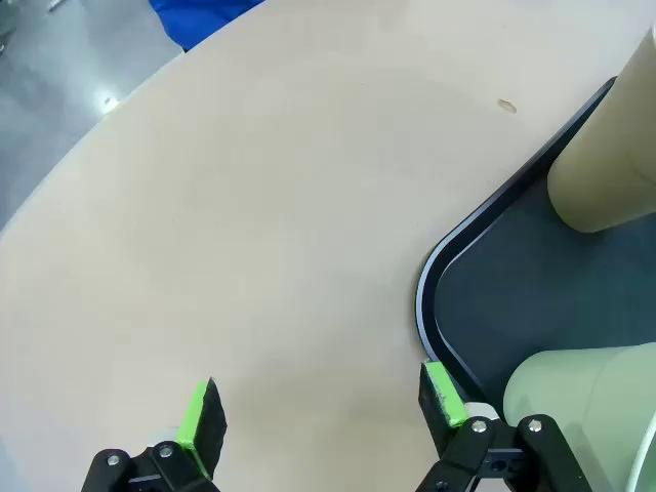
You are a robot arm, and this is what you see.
(1) Find the real distance, not the image one, between the spot at [473, 260] and the spot at [32, 323]. (in m) Use a full sentence.
Solution: From the spot at [473, 260] to the spot at [32, 323] it is 0.379 m.
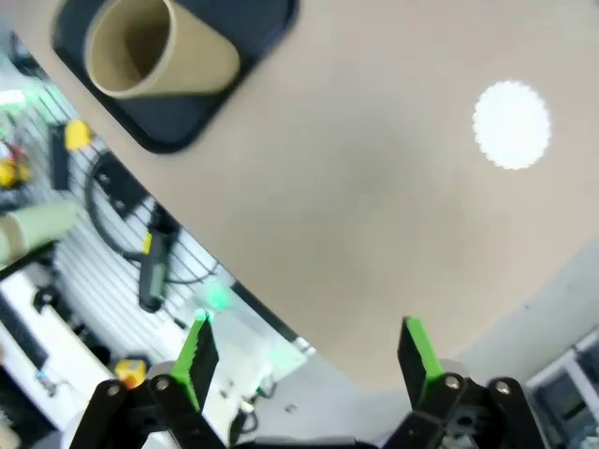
(2) Find the real distance, not the image one, between the bare coaster at [511, 124] and the spot at [528, 261]. (in m) Use a full sentence.
Solution: From the bare coaster at [511, 124] to the spot at [528, 261] it is 0.165 m.
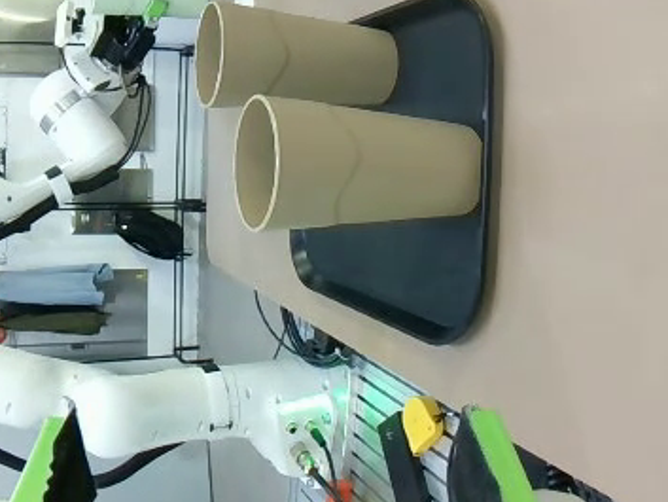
(3) Find the real distance, not the image one, between the tray at [443, 237] and the tan cups at [313, 67]. (in m) Use a full sentence.
Solution: From the tray at [443, 237] to the tan cups at [313, 67] it is 0.167 m.
